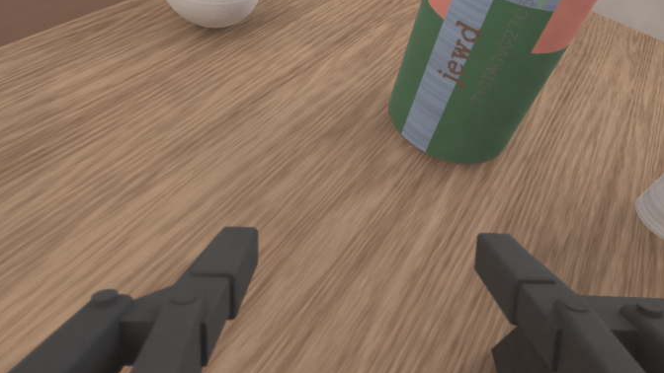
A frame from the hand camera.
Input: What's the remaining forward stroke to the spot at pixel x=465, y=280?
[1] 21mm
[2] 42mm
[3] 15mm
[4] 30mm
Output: 2
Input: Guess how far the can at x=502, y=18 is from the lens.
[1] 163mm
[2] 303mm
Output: 1
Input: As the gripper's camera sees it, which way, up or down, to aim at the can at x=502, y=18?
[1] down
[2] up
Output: 2
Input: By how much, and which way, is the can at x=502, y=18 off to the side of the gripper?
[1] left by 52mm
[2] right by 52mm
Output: 2
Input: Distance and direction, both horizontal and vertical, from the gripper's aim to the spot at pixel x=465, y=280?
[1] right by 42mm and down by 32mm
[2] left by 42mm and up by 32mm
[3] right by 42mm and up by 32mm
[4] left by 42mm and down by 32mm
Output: 1
